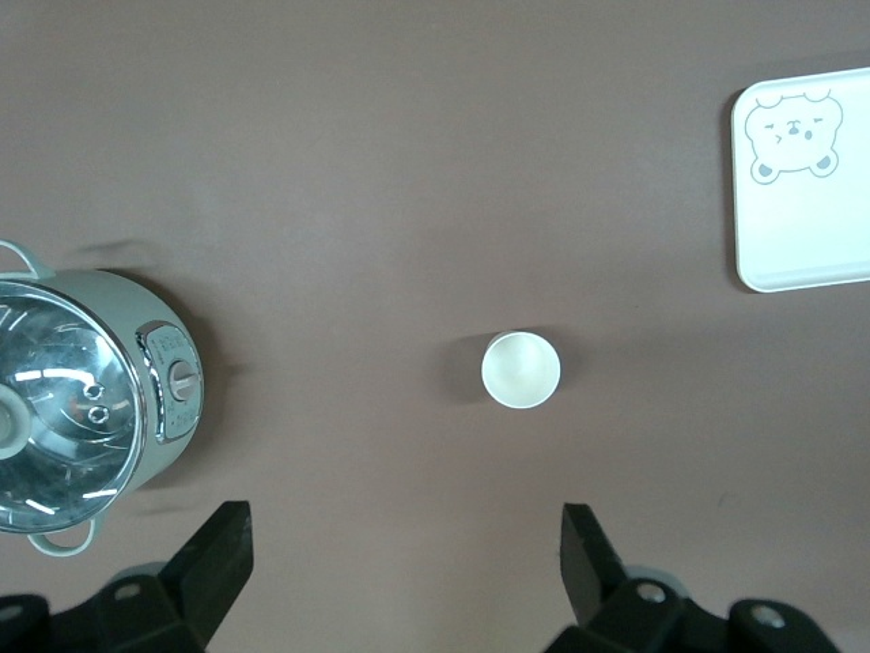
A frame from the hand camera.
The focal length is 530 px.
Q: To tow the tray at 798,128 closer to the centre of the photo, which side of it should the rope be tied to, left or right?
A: left
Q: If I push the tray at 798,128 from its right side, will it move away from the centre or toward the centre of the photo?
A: toward the centre
